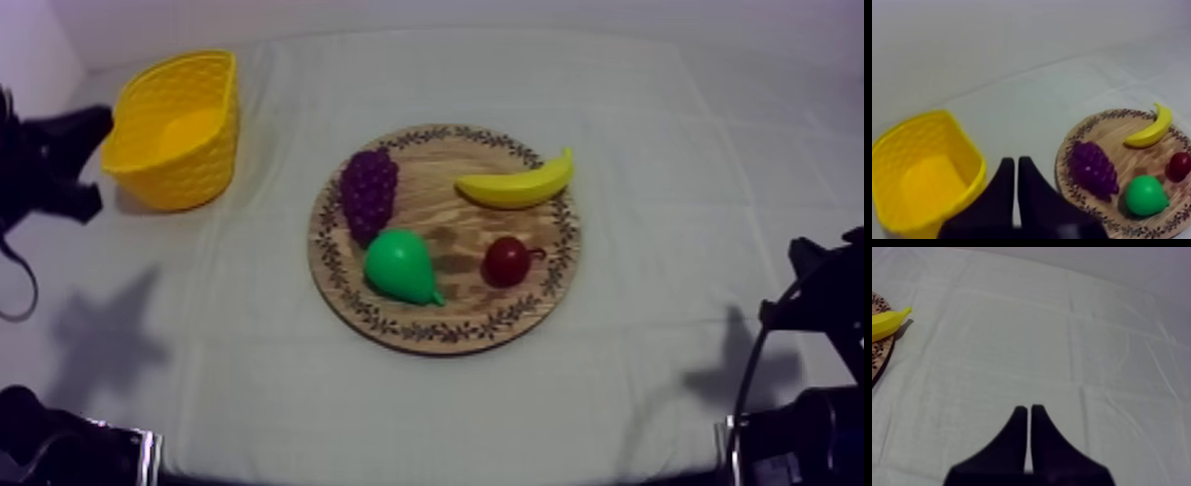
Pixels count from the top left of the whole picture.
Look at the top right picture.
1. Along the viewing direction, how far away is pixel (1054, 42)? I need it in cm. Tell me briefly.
In camera coordinates, pixel (1054, 42) has a depth of 72.4 cm.
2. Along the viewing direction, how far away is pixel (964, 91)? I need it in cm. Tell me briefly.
In camera coordinates, pixel (964, 91) has a depth of 68.6 cm.
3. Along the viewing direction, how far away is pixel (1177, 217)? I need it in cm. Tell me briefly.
In camera coordinates, pixel (1177, 217) has a depth of 36.6 cm.
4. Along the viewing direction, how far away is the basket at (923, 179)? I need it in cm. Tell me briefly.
In camera coordinates, the basket at (923, 179) has a depth of 47.2 cm.
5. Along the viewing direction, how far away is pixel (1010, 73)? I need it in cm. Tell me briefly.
In camera coordinates, pixel (1010, 73) has a depth of 72.6 cm.
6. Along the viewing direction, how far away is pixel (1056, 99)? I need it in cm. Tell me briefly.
In camera coordinates, pixel (1056, 99) has a depth of 65.1 cm.
